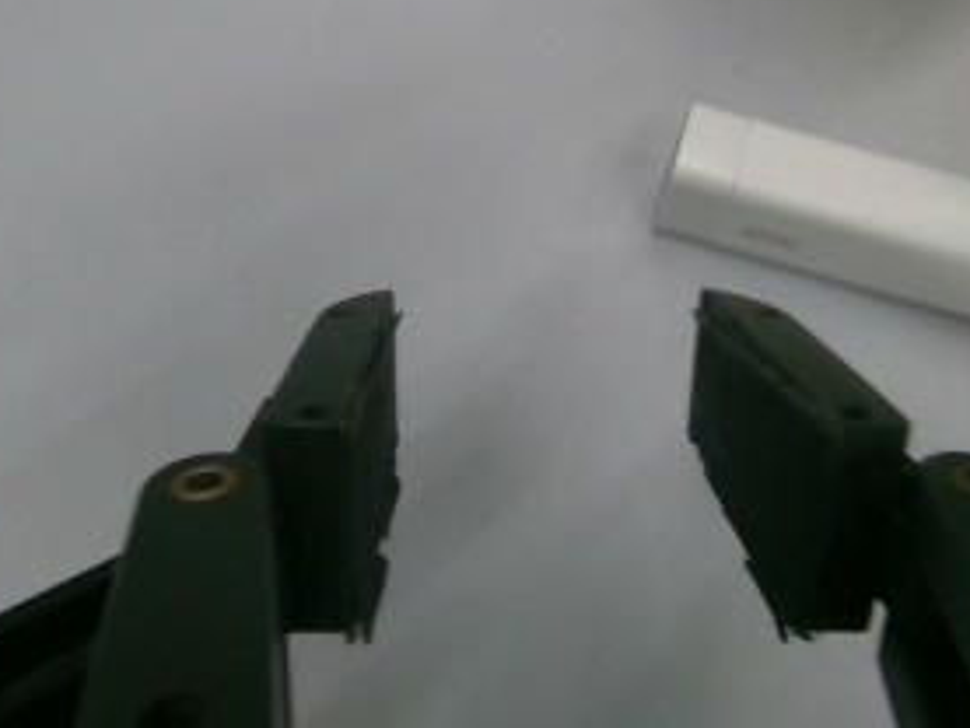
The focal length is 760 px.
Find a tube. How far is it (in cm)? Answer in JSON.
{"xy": [922, 225], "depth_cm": 13.5}
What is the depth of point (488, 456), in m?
0.136
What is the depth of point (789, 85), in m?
0.175
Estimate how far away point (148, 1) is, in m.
0.182
